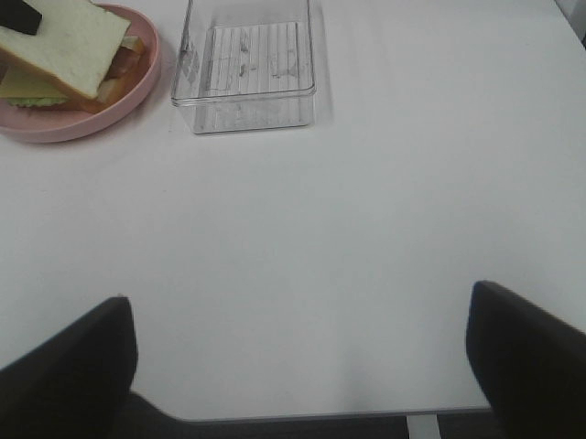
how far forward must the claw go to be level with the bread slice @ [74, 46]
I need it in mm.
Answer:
365mm.
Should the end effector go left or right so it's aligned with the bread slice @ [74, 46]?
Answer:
Left.
